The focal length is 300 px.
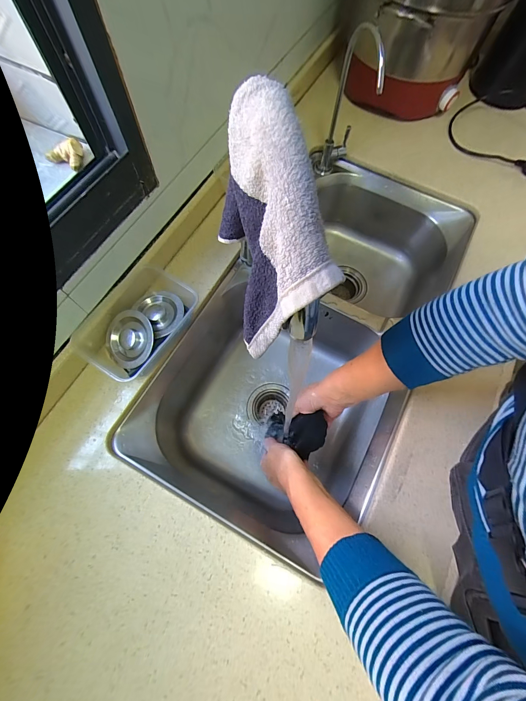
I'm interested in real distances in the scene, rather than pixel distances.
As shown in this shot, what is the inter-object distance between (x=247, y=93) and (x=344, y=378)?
331 millimetres

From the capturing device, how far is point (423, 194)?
63.6 centimetres

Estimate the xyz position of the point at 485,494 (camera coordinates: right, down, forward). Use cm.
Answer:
(20.9, 13.5, 28.3)

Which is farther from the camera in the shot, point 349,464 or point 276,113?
point 349,464

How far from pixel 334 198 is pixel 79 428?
2.283 feet

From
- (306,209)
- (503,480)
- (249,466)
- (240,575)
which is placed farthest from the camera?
(249,466)

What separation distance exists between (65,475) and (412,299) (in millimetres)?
786

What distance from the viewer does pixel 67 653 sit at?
13.63 inches

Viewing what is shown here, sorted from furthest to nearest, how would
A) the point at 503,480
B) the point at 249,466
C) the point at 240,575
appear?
the point at 249,466 → the point at 240,575 → the point at 503,480

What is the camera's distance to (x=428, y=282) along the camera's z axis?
70.9 cm

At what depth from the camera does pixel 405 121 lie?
69.9 centimetres

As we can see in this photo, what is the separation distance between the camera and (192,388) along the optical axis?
0.646 meters

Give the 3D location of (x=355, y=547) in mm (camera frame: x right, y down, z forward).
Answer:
(89, 190, 289)

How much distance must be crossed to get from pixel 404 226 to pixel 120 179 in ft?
2.086

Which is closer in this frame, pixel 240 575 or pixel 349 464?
pixel 240 575

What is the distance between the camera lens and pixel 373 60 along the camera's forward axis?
598 millimetres

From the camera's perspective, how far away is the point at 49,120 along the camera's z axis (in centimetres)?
42.9

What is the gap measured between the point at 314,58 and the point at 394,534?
3.166 ft

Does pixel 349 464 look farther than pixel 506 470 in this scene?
Yes

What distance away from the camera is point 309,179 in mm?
187

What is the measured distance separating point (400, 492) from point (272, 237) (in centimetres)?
39.3

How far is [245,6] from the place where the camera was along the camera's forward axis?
0.540 meters

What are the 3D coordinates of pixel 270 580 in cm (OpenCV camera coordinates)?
(0.9, 29.0, 37.8)
